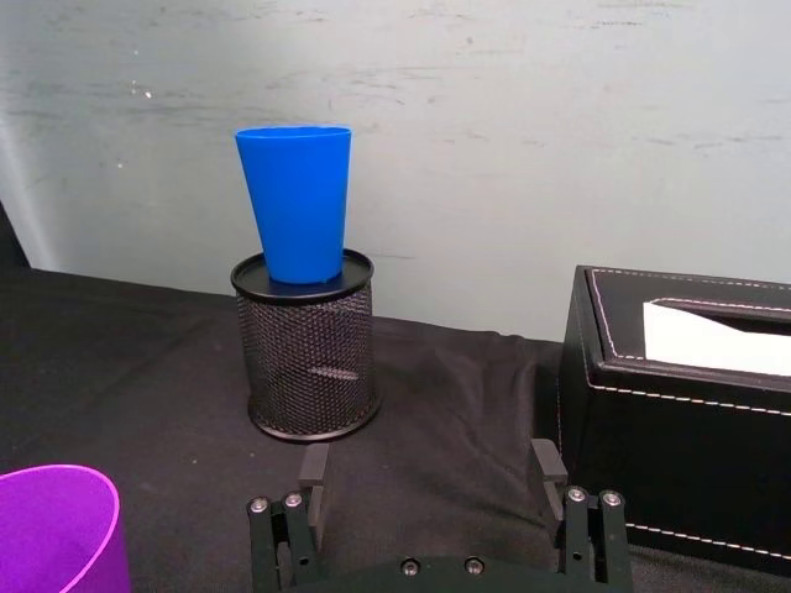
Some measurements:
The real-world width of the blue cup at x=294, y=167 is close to 4.9 cm.
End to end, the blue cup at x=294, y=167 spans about 9.3 cm.
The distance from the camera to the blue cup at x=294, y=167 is 24.0 cm.
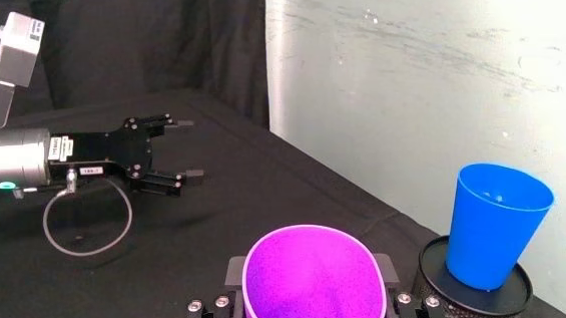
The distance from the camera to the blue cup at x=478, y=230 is 27.3 cm.
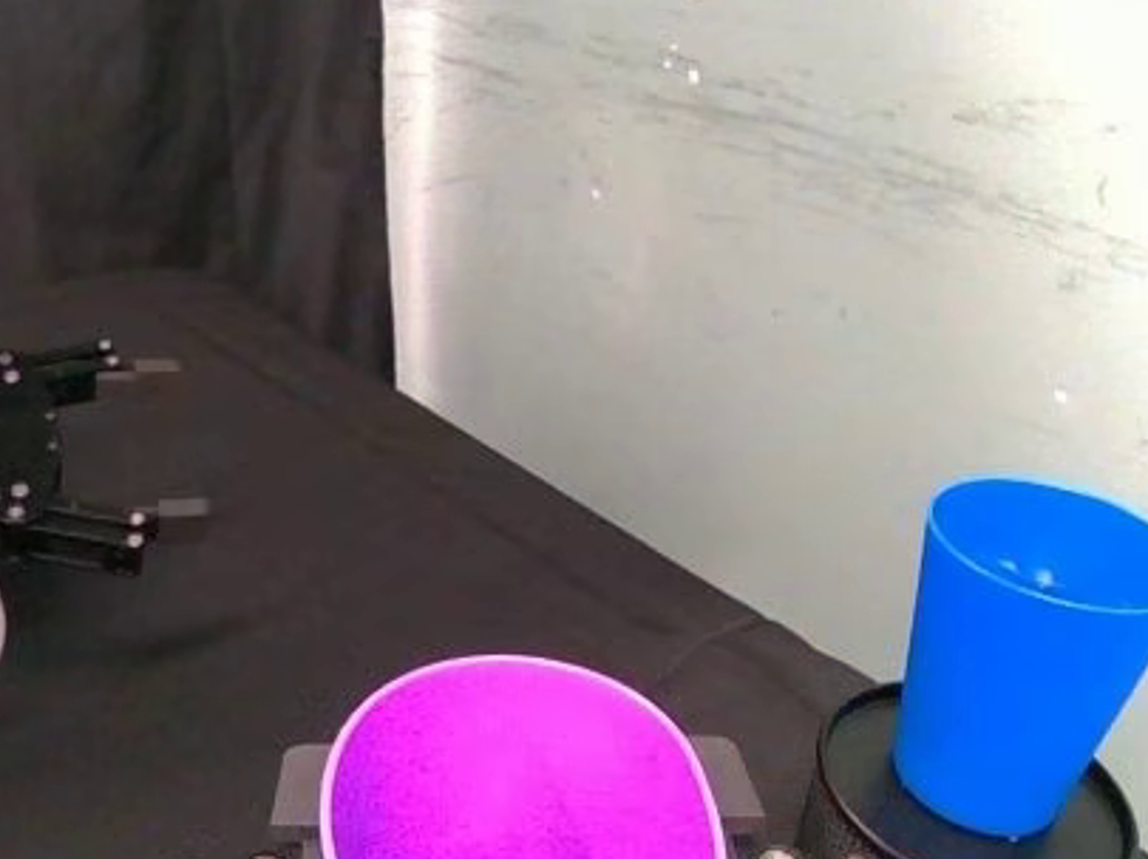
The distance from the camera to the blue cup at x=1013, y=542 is 31.4 cm.
